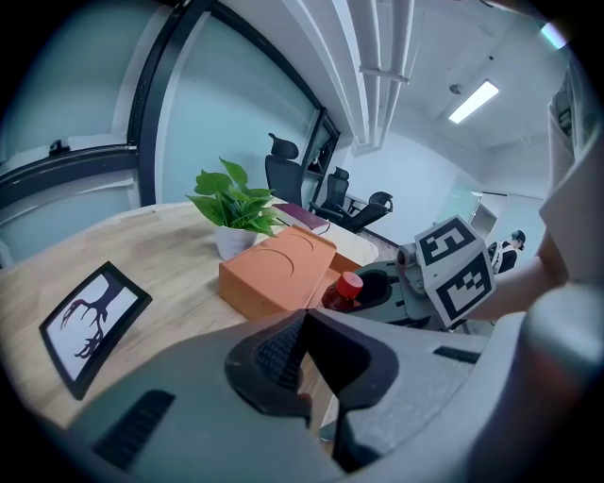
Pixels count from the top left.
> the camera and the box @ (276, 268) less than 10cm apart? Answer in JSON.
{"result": false}
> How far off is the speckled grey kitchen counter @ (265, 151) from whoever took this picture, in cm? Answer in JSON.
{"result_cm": null}
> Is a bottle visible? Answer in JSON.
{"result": true}
